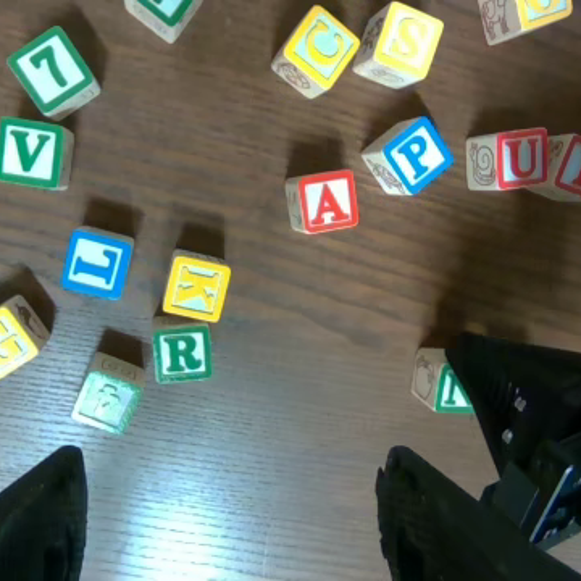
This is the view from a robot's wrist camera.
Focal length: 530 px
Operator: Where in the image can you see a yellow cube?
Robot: column 194, row 286
